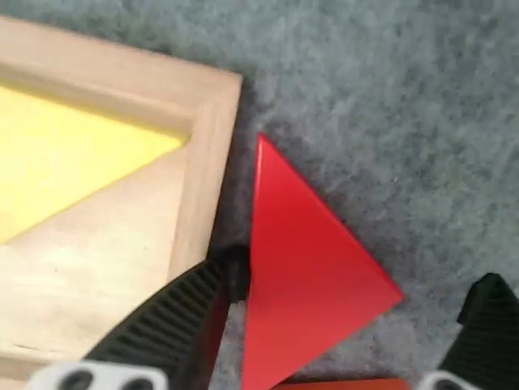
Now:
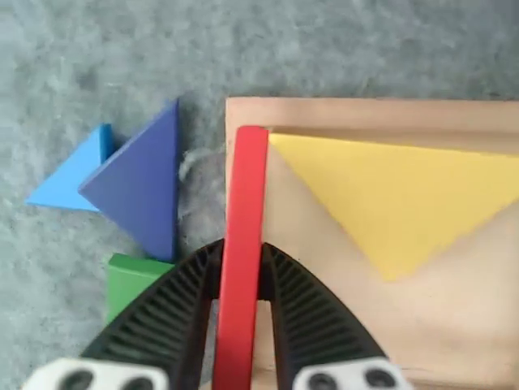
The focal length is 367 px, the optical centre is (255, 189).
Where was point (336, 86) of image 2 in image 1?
out of view
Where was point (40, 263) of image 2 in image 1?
out of view
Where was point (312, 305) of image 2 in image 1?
on the gripper
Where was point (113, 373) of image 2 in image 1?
on the gripper
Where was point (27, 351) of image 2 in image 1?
out of view
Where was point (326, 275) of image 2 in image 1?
out of view
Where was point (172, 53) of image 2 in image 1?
out of view
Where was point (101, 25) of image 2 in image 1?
out of view
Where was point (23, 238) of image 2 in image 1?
out of view
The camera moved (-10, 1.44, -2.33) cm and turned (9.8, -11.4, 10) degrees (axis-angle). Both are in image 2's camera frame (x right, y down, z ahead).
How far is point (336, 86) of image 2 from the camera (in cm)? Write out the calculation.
Same point in image 1: out of view, so can't triangulate
Depth by eye ≈ 13.6 cm
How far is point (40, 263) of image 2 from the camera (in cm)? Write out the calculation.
Same point in image 1: out of view, so can't triangulate
Depth by eye ≈ 18.5 cm
